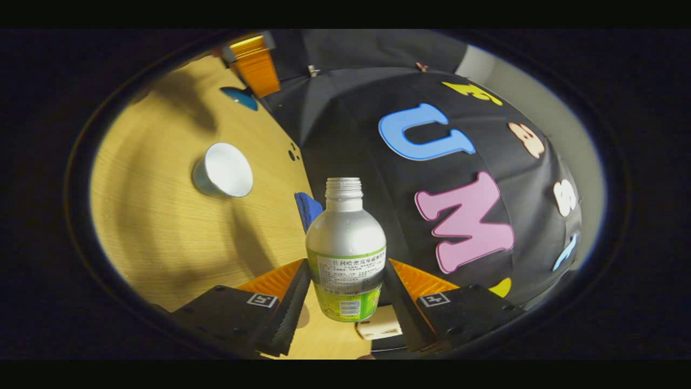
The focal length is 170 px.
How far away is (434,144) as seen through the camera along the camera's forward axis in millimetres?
462

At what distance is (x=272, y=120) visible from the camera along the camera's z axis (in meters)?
0.433

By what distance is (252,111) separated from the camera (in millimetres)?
307

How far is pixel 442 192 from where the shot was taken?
453mm

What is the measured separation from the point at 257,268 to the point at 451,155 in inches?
24.82

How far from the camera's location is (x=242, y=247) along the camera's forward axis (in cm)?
17.6

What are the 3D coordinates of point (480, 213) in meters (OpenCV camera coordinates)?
(0.455, 0.022, 0.398)

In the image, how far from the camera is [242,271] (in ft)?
0.508

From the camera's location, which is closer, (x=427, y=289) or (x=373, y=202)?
(x=427, y=289)

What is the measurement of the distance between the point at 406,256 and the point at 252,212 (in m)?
0.453

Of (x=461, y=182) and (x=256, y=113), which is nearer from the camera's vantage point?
(x=256, y=113)

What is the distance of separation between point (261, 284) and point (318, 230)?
6.4 cm

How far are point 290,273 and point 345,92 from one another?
2.251 ft

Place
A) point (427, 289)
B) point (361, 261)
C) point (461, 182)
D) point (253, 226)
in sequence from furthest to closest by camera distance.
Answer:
point (461, 182) > point (253, 226) > point (361, 261) > point (427, 289)

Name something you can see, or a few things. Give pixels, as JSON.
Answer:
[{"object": "water bottle", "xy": [346, 249]}]

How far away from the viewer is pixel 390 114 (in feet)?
1.685

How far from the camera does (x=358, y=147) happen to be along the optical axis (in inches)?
22.08

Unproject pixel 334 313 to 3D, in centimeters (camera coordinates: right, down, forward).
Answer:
(-1.0, 11.0, 11.9)
